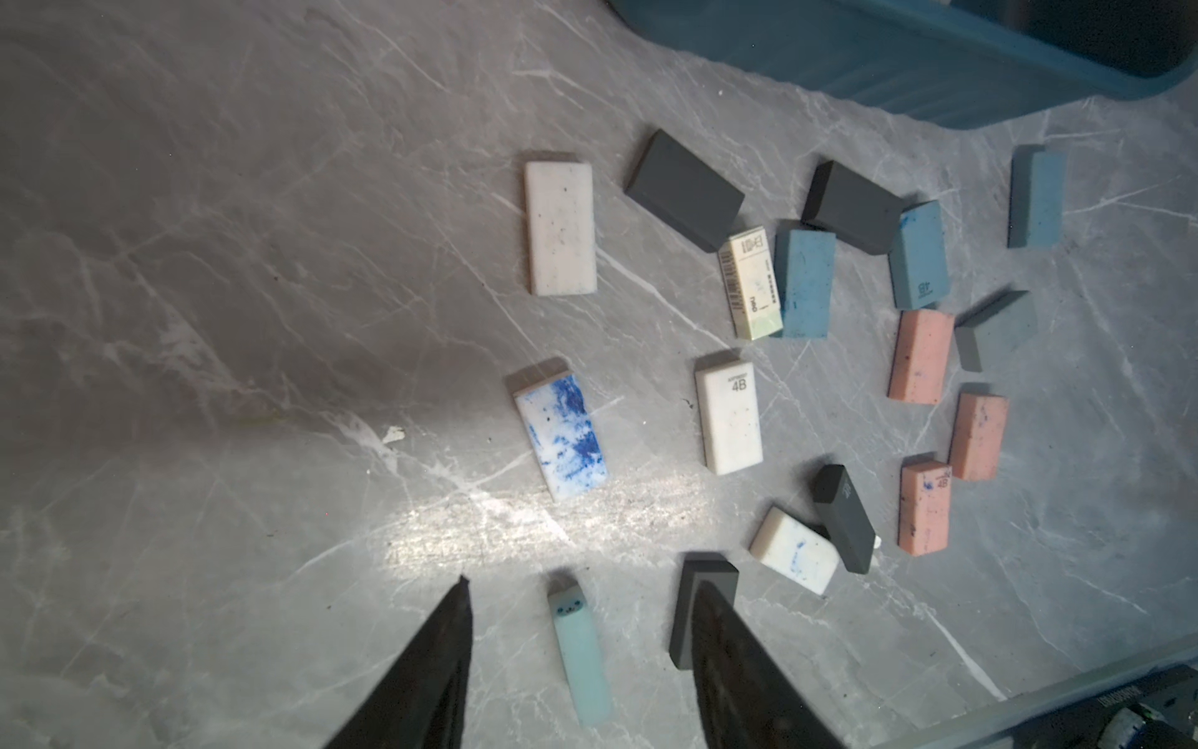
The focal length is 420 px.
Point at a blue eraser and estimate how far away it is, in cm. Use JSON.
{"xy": [917, 256], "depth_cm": 20.0}
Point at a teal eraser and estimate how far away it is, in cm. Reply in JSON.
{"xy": [1037, 165], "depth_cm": 21.6}
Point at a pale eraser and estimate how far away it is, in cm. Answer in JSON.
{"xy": [559, 188], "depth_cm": 15.2}
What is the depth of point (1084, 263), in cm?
24.8
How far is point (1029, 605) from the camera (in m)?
0.272
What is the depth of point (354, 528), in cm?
15.6
